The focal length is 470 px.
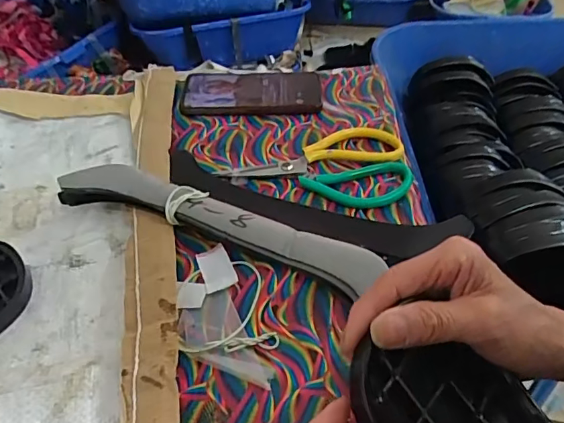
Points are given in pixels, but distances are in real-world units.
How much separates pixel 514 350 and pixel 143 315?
24.6 centimetres

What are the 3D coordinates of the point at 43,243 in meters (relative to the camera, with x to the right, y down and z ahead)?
(-0.208, 0.028, 0.425)

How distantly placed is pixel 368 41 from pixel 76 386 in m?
2.286

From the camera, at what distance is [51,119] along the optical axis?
1.816 ft

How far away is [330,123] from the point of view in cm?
53.5

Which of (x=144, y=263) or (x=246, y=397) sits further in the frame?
(x=144, y=263)

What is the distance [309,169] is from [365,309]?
0.805ft

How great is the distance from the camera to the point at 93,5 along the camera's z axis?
1.781 m

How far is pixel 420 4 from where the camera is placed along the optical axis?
8.057 ft

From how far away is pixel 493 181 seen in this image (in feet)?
1.617

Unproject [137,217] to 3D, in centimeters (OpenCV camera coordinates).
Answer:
(-12.5, 0.5, 41.7)

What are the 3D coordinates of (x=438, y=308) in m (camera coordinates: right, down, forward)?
(0.083, 0.052, 0.245)

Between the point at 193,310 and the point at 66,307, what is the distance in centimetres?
10.0

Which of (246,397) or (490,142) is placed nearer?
(246,397)

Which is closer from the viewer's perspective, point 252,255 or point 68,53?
point 252,255

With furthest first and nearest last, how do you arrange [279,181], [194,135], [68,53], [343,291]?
[68,53], [194,135], [279,181], [343,291]

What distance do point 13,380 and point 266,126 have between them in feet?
1.103

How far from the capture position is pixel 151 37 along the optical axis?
1542 millimetres

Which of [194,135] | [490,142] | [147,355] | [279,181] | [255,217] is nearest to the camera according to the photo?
[147,355]

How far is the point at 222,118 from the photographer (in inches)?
21.42

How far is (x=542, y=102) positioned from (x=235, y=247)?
645 mm

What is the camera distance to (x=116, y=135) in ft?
1.708

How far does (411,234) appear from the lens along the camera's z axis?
399 mm
